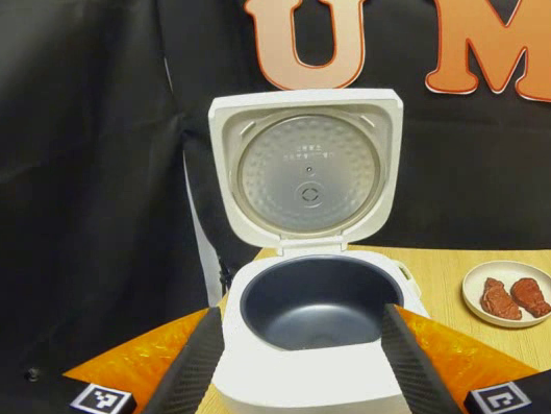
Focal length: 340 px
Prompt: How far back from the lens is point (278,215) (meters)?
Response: Roughly 0.487 meters.

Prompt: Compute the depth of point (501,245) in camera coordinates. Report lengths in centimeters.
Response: I'd estimate 68.5 centimeters.

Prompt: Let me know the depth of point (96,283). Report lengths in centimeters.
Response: Looks like 71.3 centimeters.

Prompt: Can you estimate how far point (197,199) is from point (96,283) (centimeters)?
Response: Roughly 47.7 centimeters.

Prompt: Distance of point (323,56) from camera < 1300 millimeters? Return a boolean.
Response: True

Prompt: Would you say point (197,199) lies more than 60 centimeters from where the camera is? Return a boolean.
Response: True

